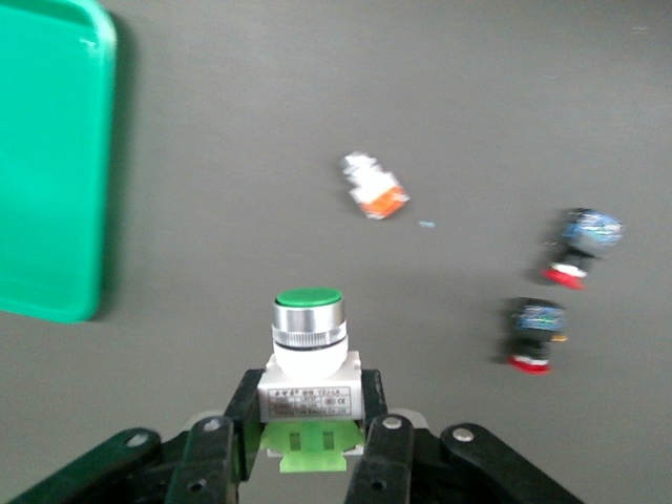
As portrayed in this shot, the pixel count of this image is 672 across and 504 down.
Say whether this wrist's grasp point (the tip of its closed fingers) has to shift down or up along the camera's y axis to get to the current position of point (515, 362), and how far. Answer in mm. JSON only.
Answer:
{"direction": "down", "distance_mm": 52}

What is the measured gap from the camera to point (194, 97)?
0.406m

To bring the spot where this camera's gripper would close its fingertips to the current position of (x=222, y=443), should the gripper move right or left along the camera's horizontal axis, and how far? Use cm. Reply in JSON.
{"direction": "left", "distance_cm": 2.1}

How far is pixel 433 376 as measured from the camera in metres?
0.469

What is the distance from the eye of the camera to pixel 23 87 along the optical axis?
409mm

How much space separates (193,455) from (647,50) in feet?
1.600

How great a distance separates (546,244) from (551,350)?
123mm

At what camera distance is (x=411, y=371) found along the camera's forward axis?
1.539 feet

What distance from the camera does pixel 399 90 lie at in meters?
0.396

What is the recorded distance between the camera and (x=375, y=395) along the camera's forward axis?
0.454ft

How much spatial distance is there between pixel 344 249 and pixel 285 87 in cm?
17.4

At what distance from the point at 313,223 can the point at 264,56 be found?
0.559 feet

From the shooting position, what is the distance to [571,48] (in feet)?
1.242

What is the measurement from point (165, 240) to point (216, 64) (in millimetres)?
192

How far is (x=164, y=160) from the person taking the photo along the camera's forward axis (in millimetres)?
423

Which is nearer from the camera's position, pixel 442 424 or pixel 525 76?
pixel 525 76

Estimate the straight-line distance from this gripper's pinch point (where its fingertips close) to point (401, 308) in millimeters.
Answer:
297

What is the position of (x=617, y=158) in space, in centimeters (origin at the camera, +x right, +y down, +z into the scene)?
(27.7, -9.8, 40.0)

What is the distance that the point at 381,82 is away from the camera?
0.395 metres

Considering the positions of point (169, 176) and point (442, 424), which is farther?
point (442, 424)

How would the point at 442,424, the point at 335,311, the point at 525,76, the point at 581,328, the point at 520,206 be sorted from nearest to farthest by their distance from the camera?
the point at 335,311 < the point at 525,76 < the point at 520,206 < the point at 581,328 < the point at 442,424

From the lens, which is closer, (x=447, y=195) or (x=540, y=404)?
(x=447, y=195)

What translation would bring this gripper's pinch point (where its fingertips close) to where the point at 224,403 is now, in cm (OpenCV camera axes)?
(-13.0, 11.7, 32.9)

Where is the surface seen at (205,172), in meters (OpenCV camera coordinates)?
(-0.140, -0.088, 0.425)

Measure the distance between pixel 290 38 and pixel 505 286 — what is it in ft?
1.100

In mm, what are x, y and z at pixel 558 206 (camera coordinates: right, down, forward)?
(224, -51, 415)

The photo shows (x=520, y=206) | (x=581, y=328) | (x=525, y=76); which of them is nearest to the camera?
(x=525, y=76)
